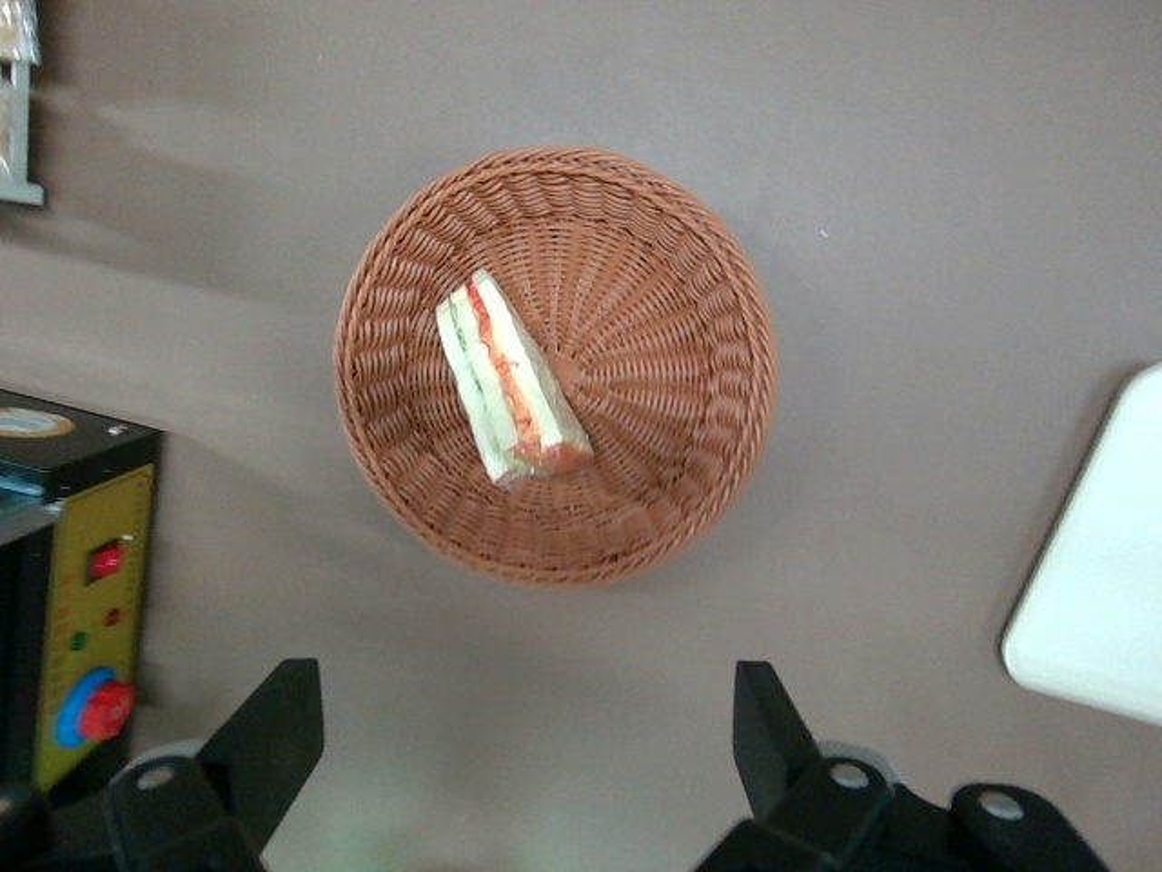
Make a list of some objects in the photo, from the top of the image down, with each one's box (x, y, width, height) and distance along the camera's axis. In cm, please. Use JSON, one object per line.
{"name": "brown wicker basket", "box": [336, 147, 439, 438], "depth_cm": 49.5}
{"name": "wrapped sandwich", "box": [436, 269, 156, 218], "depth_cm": 41.2}
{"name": "black yellow electric appliance", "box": [0, 391, 162, 407], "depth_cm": 45.3}

